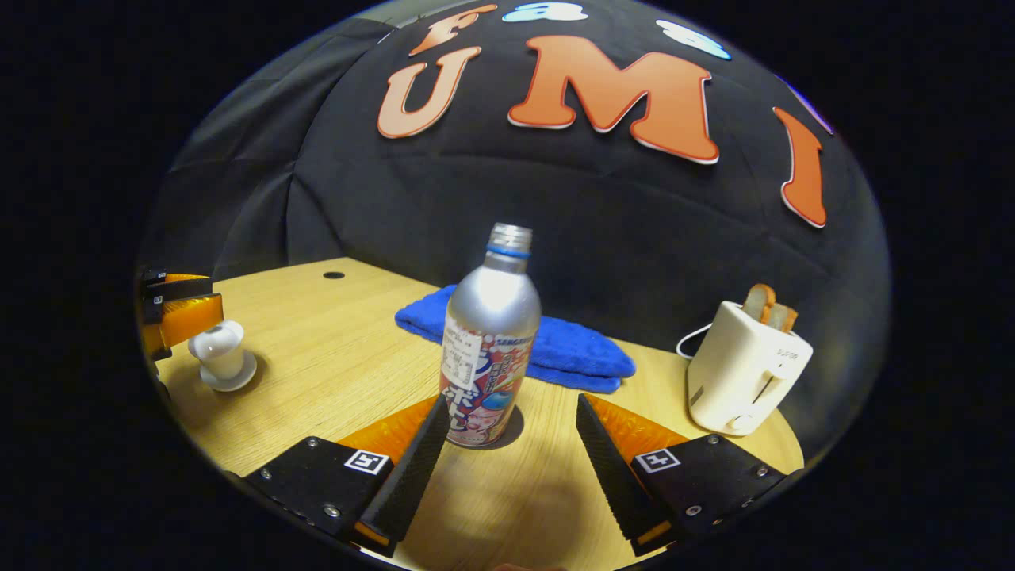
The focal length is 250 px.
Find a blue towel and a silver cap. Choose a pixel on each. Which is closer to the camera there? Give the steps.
Blue towel: pixel (580, 362), depth ≈ 29.9 cm
Silver cap: pixel (509, 243), depth ≈ 13.1 cm
Comparison: 13.1 < 29.9
Closer: silver cap
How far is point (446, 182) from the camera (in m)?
0.41
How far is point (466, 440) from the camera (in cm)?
16.6
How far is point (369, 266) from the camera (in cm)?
57.6
